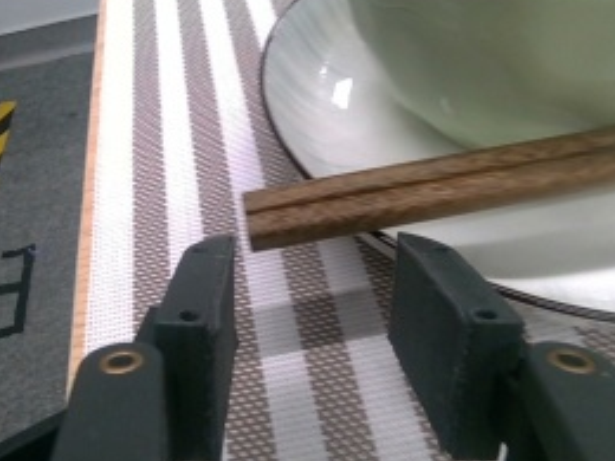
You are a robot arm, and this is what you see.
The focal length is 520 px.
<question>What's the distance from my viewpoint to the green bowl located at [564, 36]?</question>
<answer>104 millimeters</answer>
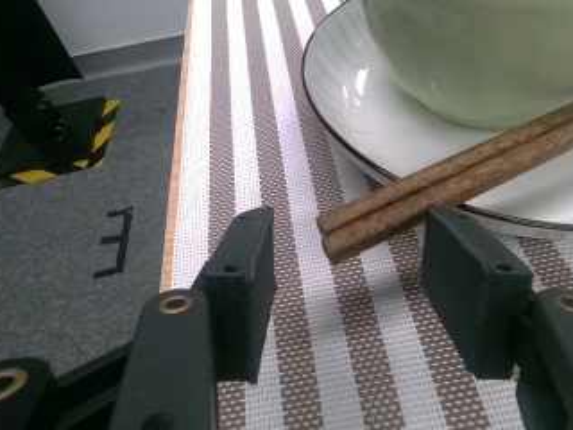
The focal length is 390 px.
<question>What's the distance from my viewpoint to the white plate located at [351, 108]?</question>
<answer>176 millimeters</answer>
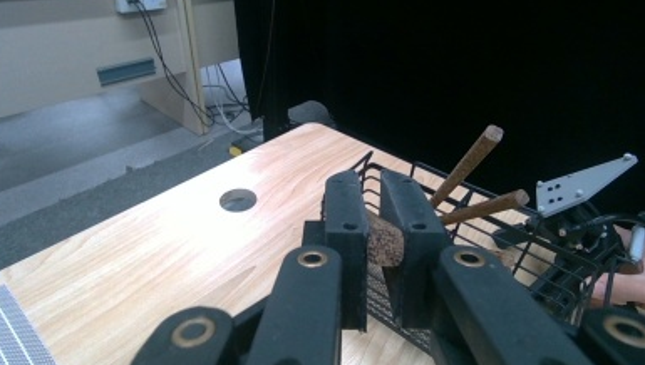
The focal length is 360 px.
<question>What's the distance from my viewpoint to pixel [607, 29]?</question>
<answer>893 millimeters</answer>
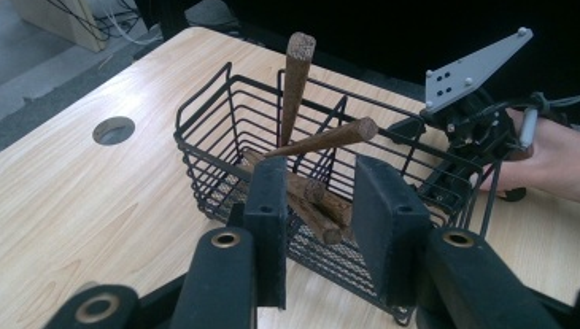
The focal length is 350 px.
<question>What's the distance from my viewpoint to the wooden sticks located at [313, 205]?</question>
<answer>151 millimeters</answer>
